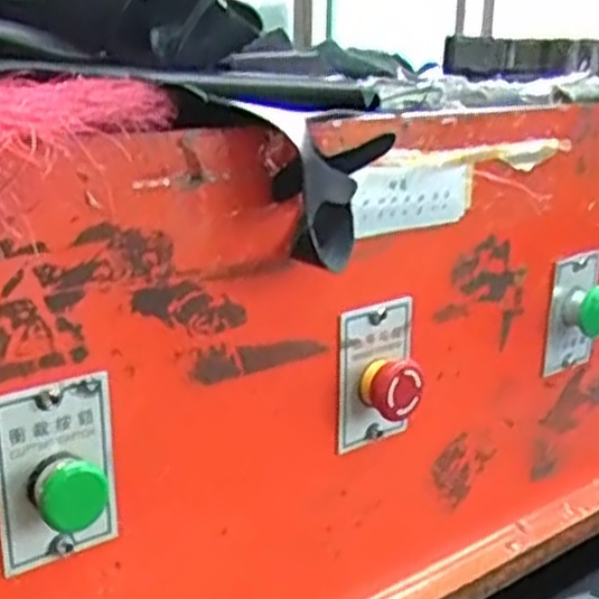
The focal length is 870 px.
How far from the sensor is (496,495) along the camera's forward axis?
2.212 ft

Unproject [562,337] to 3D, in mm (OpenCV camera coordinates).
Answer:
(196, 29, 660)

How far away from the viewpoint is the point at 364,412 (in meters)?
0.536

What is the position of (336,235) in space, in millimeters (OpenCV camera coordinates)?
(19, -33, 457)

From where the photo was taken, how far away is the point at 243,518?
19.41 inches

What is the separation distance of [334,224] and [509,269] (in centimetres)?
18.9

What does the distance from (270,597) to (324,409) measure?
0.123 meters

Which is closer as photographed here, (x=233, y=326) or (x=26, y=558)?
(x=26, y=558)

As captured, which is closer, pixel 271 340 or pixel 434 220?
pixel 271 340

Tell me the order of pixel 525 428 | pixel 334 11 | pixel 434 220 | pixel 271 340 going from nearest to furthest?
pixel 271 340
pixel 434 220
pixel 525 428
pixel 334 11

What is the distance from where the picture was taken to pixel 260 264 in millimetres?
452

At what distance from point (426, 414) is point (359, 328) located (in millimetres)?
107

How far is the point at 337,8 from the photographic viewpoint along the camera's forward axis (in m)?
2.590

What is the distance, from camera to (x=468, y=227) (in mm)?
561

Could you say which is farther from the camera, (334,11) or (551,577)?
(334,11)

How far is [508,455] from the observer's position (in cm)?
64.8

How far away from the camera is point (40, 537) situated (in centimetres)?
40.5

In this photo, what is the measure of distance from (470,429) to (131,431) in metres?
0.284

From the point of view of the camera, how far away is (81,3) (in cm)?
49.7

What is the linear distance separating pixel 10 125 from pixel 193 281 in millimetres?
118

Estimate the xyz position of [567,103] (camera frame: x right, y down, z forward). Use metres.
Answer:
(0.173, -0.127, 0.582)

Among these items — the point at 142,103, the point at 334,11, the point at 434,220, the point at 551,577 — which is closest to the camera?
the point at 142,103
